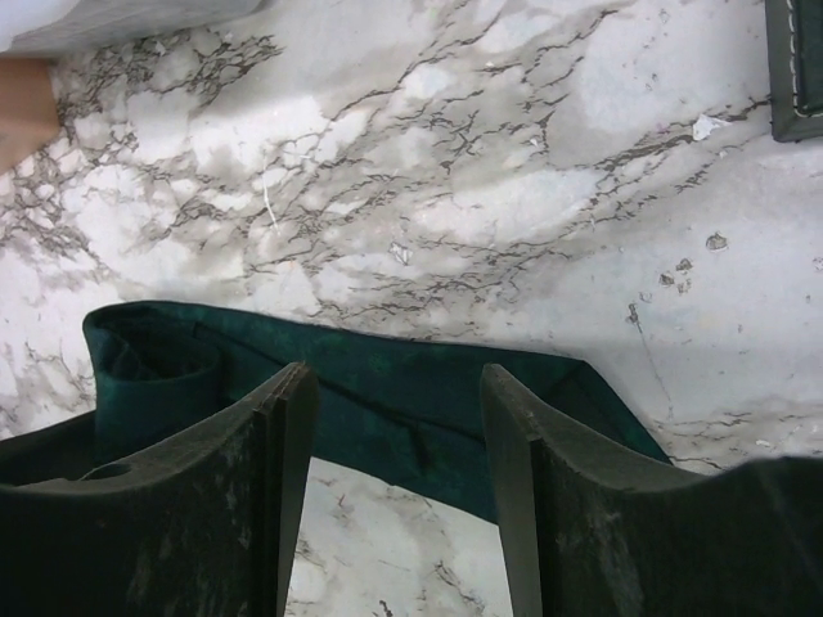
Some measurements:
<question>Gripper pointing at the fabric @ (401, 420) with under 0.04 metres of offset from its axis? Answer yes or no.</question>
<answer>no</answer>
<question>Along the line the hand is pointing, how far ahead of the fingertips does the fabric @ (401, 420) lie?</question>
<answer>28 millimetres</answer>
